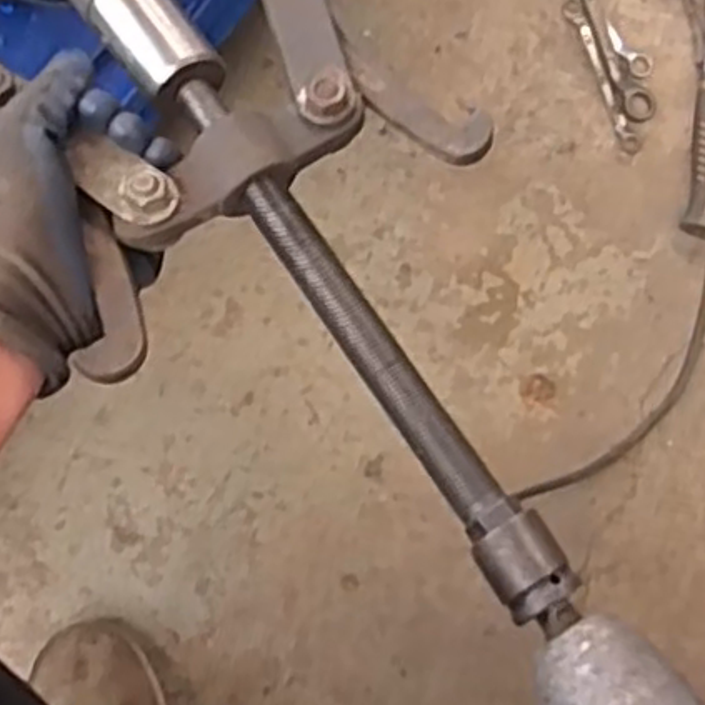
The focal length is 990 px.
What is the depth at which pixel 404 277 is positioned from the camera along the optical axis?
969 millimetres

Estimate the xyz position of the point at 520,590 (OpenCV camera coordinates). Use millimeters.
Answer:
(70, 98, 420)

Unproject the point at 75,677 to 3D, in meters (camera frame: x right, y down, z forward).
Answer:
(-0.219, 0.257, 0.844)

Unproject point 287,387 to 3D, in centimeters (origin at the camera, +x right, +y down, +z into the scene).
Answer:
(-6.0, 3.1, 94.8)

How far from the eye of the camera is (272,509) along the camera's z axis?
0.920m

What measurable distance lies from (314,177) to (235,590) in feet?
1.302

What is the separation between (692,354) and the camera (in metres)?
0.930

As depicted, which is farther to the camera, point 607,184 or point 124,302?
point 607,184

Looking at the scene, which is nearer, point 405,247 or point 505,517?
point 505,517

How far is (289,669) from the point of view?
2.912 ft

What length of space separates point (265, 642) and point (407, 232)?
1.311 ft

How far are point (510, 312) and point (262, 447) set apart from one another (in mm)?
267

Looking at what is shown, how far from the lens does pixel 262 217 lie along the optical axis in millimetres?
481

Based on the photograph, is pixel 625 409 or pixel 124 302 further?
pixel 625 409

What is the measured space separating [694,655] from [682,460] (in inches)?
6.56

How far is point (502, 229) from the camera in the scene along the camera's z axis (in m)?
0.980

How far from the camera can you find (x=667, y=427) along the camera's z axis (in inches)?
36.08

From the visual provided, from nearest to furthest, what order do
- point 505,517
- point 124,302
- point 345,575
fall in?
point 505,517, point 124,302, point 345,575

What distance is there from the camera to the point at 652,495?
900mm

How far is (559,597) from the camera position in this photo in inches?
16.33

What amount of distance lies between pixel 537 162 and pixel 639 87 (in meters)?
0.131

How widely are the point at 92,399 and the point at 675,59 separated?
2.239ft

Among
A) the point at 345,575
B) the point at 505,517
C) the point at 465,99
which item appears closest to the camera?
the point at 505,517
